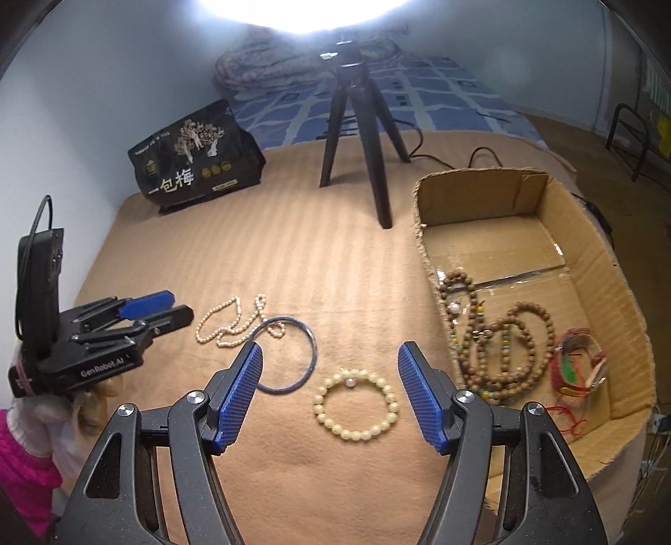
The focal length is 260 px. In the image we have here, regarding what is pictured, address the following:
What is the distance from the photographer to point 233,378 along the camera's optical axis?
86 millimetres

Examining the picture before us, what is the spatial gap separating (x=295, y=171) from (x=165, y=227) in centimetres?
25.5

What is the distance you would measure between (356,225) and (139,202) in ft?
1.85

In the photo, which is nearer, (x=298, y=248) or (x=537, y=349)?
(x=537, y=349)

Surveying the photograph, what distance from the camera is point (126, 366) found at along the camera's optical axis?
0.12 meters

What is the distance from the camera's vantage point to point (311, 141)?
41.3 centimetres

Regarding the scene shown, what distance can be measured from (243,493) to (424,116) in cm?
64.2

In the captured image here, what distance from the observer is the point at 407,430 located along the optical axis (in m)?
0.16

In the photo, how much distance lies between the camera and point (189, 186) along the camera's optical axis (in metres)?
0.37

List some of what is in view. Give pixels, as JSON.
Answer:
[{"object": "cream bead bracelet", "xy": [357, 403]}, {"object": "cardboard box", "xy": [604, 268]}]

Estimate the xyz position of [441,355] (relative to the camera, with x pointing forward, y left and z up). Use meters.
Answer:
(0.183, -0.087, -0.060)

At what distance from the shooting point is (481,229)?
230 mm

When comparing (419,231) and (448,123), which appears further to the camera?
(448,123)

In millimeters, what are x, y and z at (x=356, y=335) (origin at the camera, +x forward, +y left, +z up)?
(210, -22, -47)

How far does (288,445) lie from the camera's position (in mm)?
171

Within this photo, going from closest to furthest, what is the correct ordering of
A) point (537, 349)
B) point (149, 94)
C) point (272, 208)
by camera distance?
1. point (537, 349)
2. point (272, 208)
3. point (149, 94)

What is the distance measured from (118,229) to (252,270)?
19.08 inches

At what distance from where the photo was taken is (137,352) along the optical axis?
12.7 cm
